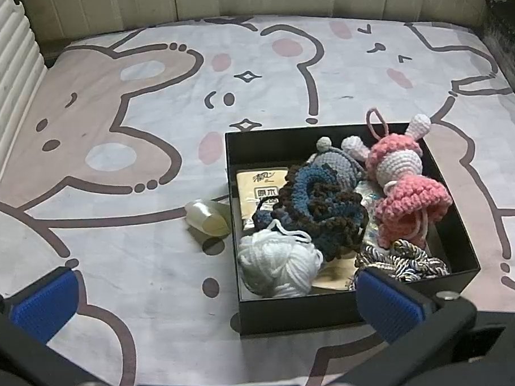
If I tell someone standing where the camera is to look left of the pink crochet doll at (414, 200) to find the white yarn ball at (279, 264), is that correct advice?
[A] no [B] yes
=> [B]
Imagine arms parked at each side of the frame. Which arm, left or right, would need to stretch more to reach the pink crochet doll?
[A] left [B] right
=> [A]
